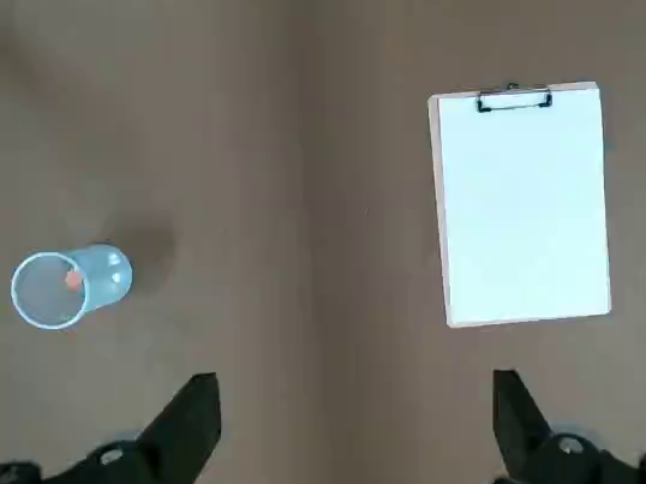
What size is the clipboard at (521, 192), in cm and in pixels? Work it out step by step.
Physical size ≈ 31.7 cm
Edges: (512, 83), (532, 320)
Apparent size = sqrt((532 - 512)^2 + (320 - 83)^2) = 238 px
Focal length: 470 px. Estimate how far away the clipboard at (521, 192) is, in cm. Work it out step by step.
Depth = focal length * physical size / apparent size = 470 * 31.7 / 238 = 62.6 cm
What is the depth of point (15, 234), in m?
0.620
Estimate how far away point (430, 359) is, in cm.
62.8
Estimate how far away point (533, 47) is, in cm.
60.5
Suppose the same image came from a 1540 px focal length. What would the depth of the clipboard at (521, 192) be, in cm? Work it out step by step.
Depth = focal length * physical size / apparent size = 1540 * 31.7 / 238 = 205.1 cm
